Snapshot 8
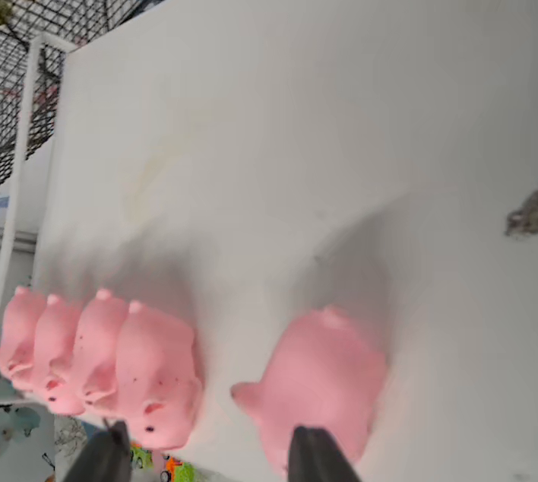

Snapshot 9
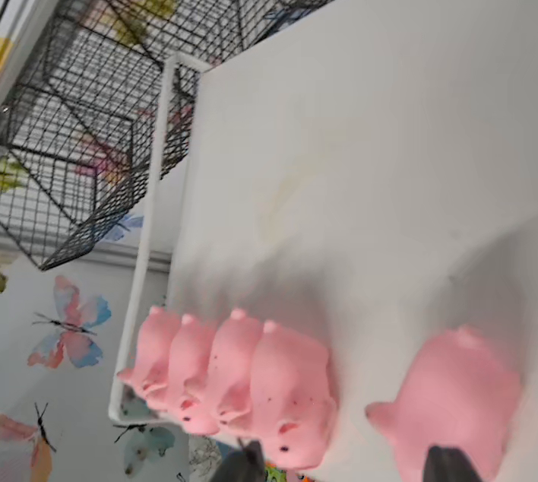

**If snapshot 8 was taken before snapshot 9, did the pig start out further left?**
yes

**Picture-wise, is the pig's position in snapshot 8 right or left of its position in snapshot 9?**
left

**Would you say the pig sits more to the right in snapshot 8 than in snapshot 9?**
no

